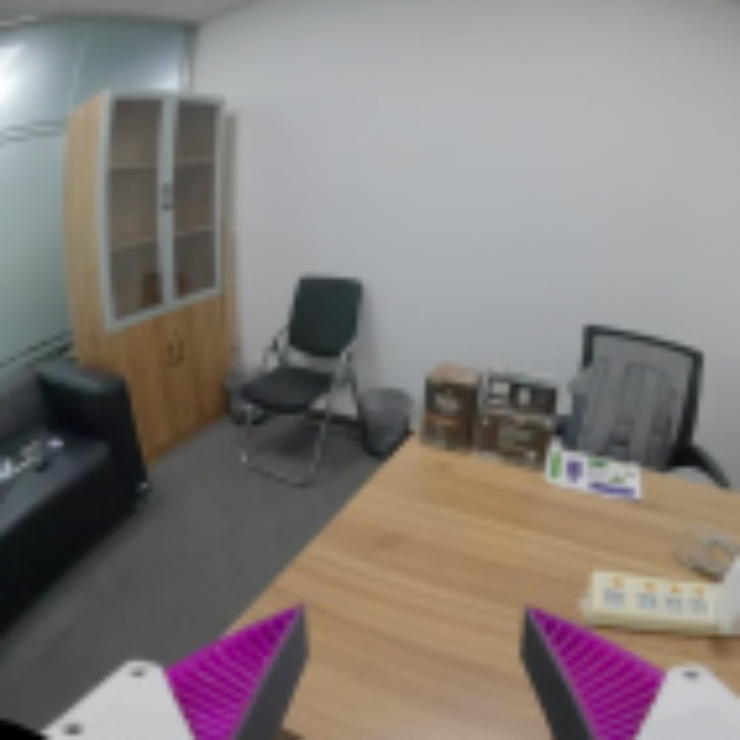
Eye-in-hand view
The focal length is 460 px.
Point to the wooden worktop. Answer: [438, 564]
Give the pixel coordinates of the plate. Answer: Plate not found.
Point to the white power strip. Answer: [663, 600]
